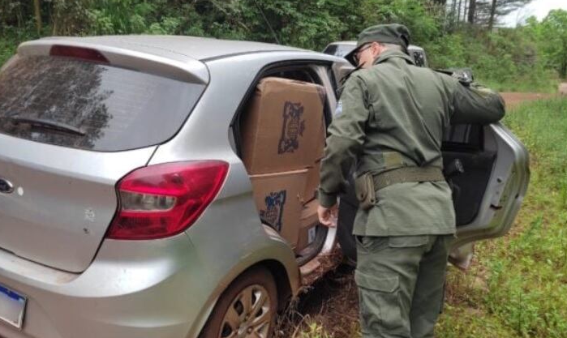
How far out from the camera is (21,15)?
9.97 m

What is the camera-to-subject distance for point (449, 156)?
3.08 meters

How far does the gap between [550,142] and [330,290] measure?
698 centimetres

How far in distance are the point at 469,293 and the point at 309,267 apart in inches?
54.0

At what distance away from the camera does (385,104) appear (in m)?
2.30

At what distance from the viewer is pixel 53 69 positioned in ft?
7.84

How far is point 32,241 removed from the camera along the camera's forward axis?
2.13 meters

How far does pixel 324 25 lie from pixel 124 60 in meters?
13.5

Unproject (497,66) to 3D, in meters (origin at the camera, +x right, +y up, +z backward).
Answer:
(12.71, 6.11, -31.24)

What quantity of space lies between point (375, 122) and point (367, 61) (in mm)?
412

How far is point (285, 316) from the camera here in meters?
2.86

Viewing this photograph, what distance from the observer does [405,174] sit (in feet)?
7.70

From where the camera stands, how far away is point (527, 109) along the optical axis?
48.9ft

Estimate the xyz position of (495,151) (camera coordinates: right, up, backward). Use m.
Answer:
(1.20, 0.10, -2.98)

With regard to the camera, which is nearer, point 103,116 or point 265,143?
point 103,116

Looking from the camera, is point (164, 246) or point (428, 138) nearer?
point (164, 246)

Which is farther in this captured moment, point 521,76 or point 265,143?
point 521,76

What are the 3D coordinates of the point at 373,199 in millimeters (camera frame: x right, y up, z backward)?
(404, -138, -2346)

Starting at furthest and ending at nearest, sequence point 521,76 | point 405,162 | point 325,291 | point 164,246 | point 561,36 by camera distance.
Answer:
point 561,36 > point 521,76 > point 325,291 > point 405,162 > point 164,246

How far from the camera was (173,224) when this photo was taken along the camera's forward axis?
1983mm

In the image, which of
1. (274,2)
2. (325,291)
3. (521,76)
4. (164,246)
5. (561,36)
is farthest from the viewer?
(561,36)

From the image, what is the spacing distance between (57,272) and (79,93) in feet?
2.48

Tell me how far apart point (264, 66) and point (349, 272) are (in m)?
1.72
